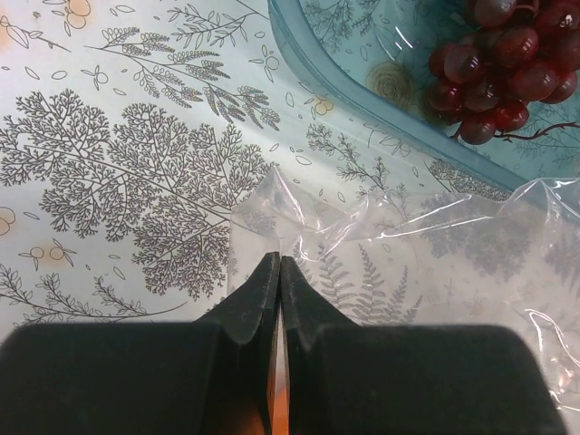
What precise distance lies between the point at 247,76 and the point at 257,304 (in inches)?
6.47

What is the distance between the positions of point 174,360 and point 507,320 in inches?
12.67

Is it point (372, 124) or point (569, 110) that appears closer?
point (372, 124)

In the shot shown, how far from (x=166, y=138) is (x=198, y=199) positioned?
39mm

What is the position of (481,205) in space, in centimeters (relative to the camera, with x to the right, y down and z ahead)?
(16.0, -1.2, 28.3)

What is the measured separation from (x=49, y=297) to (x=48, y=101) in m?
0.10

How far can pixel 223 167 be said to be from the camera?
214mm

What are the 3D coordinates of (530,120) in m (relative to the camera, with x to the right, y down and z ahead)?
(0.204, -0.083, 0.289)

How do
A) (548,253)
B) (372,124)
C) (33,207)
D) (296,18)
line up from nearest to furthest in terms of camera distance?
(296,18)
(33,207)
(372,124)
(548,253)

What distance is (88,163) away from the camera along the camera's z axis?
0.625ft

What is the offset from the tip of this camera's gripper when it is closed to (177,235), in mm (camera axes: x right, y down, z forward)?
(-61, -10, 59)

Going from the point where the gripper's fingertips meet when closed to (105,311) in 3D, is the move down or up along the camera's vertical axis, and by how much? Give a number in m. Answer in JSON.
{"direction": "down", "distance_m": 0.033}

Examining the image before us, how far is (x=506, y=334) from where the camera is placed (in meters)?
0.03

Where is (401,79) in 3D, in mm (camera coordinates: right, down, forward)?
(82, -99, 247)

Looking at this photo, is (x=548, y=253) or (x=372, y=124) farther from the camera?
(x=548, y=253)

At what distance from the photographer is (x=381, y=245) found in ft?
0.83

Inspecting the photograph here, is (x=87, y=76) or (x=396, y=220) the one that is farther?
(x=396, y=220)

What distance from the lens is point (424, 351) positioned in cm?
3.2

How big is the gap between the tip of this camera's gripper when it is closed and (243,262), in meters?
0.08

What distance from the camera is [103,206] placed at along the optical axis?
195mm

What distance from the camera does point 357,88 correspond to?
0.493ft

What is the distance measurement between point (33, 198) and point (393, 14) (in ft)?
0.82

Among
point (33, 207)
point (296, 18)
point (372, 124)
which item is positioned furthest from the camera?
point (372, 124)

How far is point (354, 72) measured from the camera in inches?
9.27

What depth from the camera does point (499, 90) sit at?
0.20m

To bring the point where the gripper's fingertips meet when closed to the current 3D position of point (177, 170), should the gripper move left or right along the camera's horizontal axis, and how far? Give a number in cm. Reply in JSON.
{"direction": "left", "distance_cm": 6.0}

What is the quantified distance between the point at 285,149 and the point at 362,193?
6.2cm
